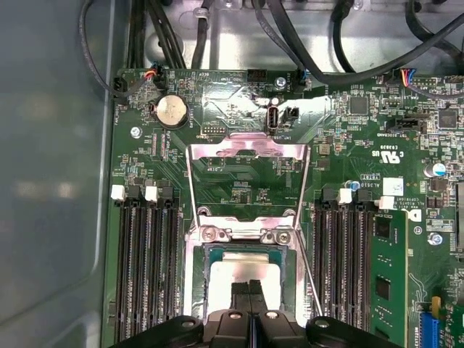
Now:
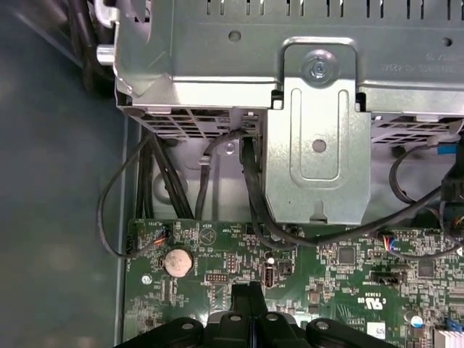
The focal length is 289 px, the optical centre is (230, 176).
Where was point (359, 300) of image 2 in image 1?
[373, 153]
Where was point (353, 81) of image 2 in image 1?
out of view
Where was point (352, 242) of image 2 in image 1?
[365, 91]
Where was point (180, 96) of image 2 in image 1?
out of view
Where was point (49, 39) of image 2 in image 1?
out of view
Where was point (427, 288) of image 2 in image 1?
[449, 140]
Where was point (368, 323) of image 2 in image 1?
[384, 179]
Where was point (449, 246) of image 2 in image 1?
out of view
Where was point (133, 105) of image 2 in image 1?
out of view
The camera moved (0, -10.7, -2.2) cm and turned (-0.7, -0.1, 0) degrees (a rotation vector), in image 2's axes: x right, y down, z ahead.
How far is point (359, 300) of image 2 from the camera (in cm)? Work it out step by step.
Same point in image 1: (373, 153)
Lens distortion: small
With the camera's turn undone = (373, 153) rotated by (0.7, 0.1, 0) degrees = (374, 149)
Shift in y = 149 - 300 = -151 px
Pixels from centre = 149 - 176 = -27 px
Depth = (focal length * move down - pixels from centre * move ahead) / shift = (289 * (-10.7) - (-27) * (-2.2)) / (-151) = (-3092.3 - 59.4) / (-151) = -3151.7 / (-151) = 20.9 cm
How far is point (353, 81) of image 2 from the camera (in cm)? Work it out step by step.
Same point in image 1: out of view, so can't triangulate
Depth ~ 13.3 cm
